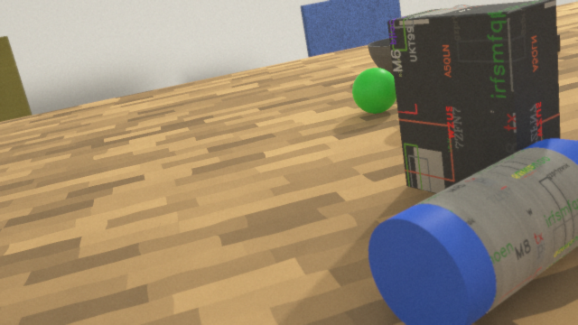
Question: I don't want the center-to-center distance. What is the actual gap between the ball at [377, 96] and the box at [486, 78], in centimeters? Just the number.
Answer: 16.1

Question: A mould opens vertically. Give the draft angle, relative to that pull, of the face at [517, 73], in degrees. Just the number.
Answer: 0

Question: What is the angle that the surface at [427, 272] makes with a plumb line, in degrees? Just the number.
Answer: 0

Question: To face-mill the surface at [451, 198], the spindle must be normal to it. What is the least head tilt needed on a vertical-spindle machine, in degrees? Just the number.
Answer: 1

